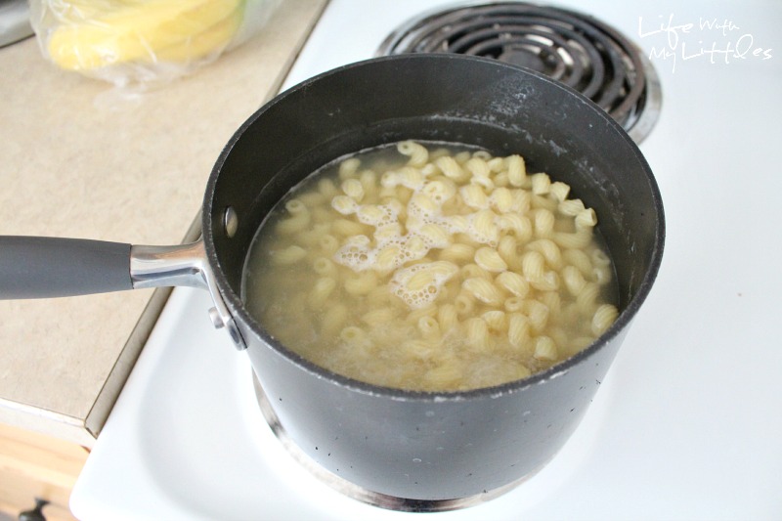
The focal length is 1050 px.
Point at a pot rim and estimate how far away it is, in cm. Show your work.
Position in the image: (405, 393)
Edges: (205, 248), (659, 264)
Span in the image = √((659 − 205)² + (264 − 248)²) = 454 px
Physical span ≈ 19.8 cm
Distance from the camera = focal length × physical span ÷ span in the image = 1050 × 19.8 ÷ 454 = 45.8 cm
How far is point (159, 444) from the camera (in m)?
0.563
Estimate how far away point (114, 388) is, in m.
0.579
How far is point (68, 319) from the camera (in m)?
0.606
